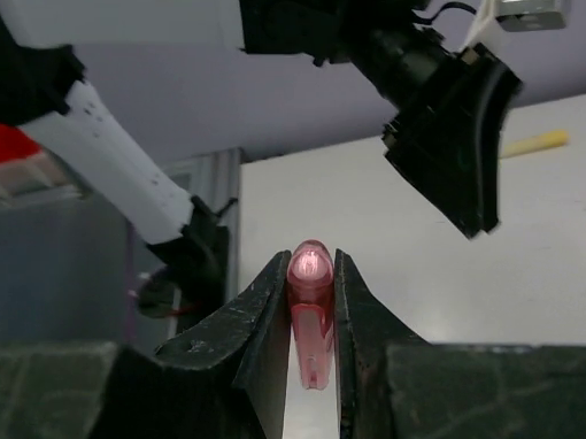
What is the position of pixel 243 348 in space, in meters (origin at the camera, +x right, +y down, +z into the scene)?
(-0.008, 0.021, 0.075)

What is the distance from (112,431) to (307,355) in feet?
0.365

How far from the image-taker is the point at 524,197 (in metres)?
0.652

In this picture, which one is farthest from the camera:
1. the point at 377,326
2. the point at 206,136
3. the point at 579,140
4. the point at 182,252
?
the point at 206,136

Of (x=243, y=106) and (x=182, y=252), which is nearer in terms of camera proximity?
(x=182, y=252)

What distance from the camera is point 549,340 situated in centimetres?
51.4

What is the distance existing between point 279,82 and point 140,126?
265 mm

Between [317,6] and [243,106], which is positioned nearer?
[317,6]

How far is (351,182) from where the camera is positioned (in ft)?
2.483

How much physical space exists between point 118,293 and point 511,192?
2.029ft

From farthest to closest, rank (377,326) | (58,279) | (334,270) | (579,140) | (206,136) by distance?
(206,136) > (58,279) > (579,140) > (334,270) > (377,326)

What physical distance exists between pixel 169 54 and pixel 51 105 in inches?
14.05

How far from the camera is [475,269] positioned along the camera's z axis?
597mm

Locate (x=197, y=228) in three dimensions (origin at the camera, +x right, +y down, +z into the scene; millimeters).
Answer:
(-119, 10, 579)

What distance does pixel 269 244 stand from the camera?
71.0 centimetres

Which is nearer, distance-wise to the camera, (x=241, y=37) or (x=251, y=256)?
(x=241, y=37)

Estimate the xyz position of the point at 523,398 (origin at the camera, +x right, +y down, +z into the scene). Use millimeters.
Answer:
(16, 13, 31)

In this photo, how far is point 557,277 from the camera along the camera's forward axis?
0.560m

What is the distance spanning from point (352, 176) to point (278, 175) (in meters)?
0.134

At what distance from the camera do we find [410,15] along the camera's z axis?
0.336 metres

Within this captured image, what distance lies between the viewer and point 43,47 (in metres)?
0.366

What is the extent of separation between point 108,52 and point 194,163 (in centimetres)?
24.0

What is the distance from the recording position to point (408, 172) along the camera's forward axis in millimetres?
330
